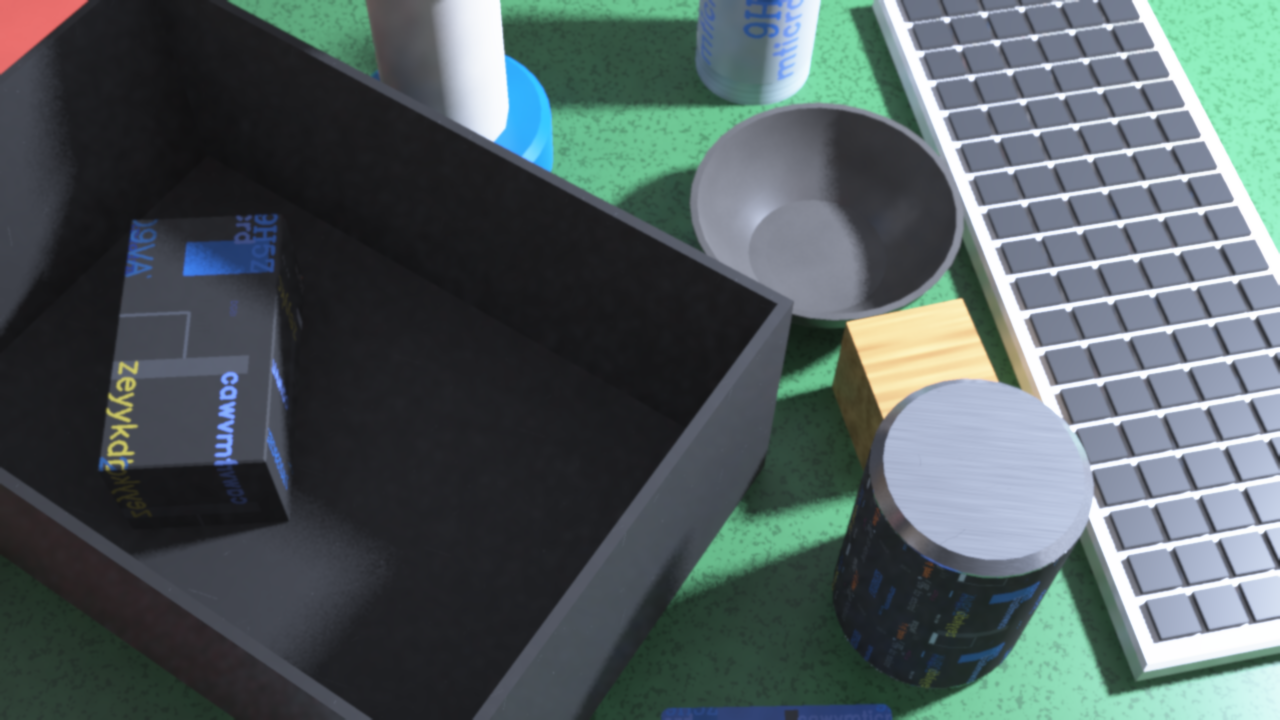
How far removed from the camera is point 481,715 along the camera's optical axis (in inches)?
17.60

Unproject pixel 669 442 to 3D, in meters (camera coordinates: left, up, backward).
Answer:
(-0.012, -0.034, -0.630)

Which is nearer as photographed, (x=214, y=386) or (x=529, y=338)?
(x=214, y=386)

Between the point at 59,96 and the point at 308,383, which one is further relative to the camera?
the point at 308,383

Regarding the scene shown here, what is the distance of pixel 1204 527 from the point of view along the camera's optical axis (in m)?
0.60

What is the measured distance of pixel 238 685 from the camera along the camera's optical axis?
509 mm

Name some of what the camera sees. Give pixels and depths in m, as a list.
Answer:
- bowl [829, 210]: 0.694 m
- keyboard [1121, 298]: 0.655 m

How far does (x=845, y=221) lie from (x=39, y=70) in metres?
0.34

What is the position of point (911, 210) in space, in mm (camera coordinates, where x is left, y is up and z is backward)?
(-120, 66, -679)

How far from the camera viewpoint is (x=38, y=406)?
63.4cm

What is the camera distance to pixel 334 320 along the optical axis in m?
0.66

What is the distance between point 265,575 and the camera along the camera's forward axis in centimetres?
59.6

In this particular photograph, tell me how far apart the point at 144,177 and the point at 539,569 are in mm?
252

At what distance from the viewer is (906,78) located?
731 mm

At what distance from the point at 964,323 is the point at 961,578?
0.479 ft

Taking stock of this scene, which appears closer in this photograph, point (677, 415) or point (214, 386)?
point (214, 386)

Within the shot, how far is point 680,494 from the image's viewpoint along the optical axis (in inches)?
20.46
